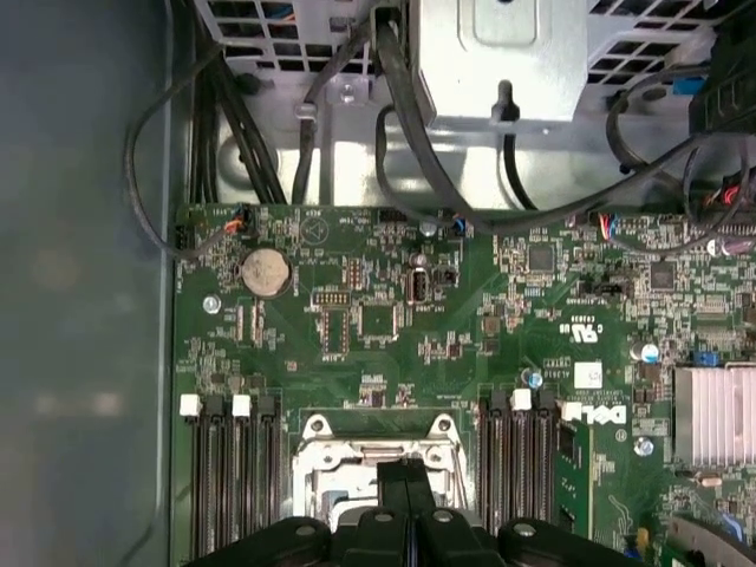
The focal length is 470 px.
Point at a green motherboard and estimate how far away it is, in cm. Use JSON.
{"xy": [371, 321], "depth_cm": 20.7}
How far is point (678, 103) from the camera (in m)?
0.231
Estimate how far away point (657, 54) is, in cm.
19.5
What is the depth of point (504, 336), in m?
0.211
